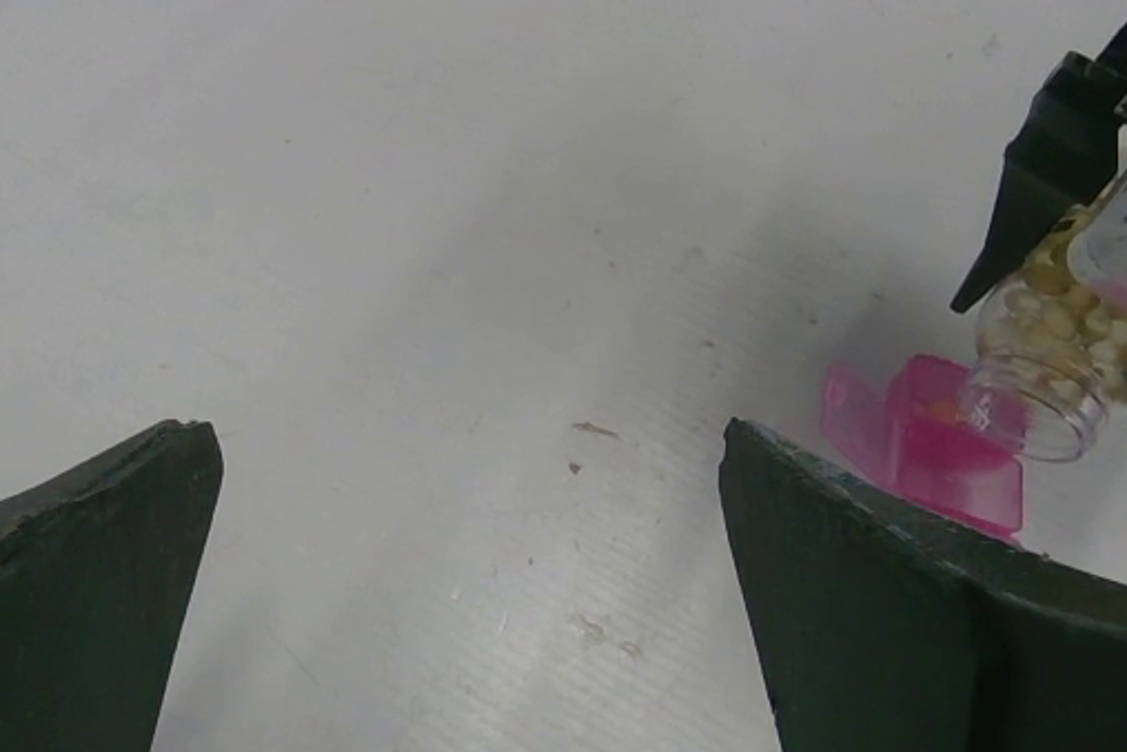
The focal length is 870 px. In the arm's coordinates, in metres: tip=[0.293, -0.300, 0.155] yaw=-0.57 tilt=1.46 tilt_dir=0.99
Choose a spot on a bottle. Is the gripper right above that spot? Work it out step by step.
Bottle: pixel (1070, 360)
Spot straight below the gripper: (446, 640)
Error right in the image ≈ 0.174 m
Error up in the image ≈ 0.063 m
Image right, in the arm's axes = (cos(yaw), sin(yaw)) = (cos(-0.57), sin(-0.57)) = (0.842, -0.540)
Image up, in the arm's axes = (-sin(yaw), cos(yaw)) = (0.540, 0.842)
Move = error right × image right + error up × image up = 0.174 × (0.842, -0.540) + 0.063 × (0.540, 0.842) = (0.181, -0.041) m
Goal = tip + move = (0.293, -0.300) + (0.181, -0.041) = (0.474, -0.341) m
Distance to move = √(0.181² + (-0.041)²) = 0.186 m
Lined up (within 0.02 m)? 0.186 ≥ 0.02, so no
